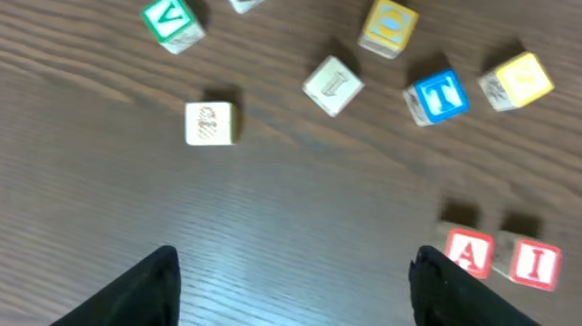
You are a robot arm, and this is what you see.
Fingertips: closer than 100 millimeters to the green-framed cube at (169,19)? Answer yes or no.
No
Fingertips: closer than 90 millimeters to the plain block at (332,85)? Answer yes or no.
No
